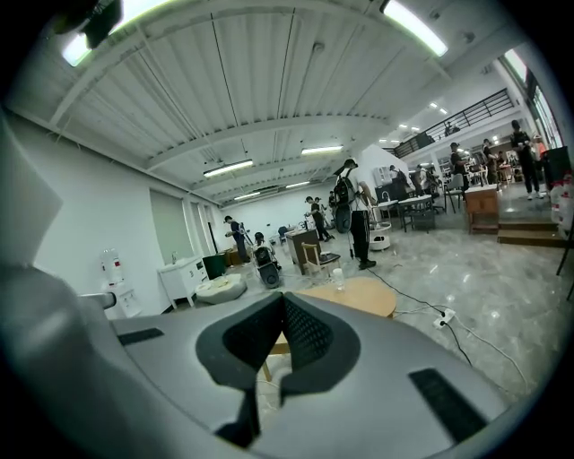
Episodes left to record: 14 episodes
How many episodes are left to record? 14 episodes
Need the closer of pixel (399, 264) and the table at (359, 295) to the camera. Reply in plain English. It looks like the table at (359, 295) is nearer.
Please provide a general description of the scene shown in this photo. The photo shows a large indoor space with white walls, a light ceiling with long bright lamps, and a shiny floor. Several people are standing among tables, chairs and other furniture, and a raised area with a railing is visible on the right. Part of a grey gripper fills the foreground.
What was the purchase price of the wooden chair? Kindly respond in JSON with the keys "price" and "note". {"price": null, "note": "The purchase price cannot be determined from the photo."}
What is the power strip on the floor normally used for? It is normally used to supply electricity to several devices from a single outlet.
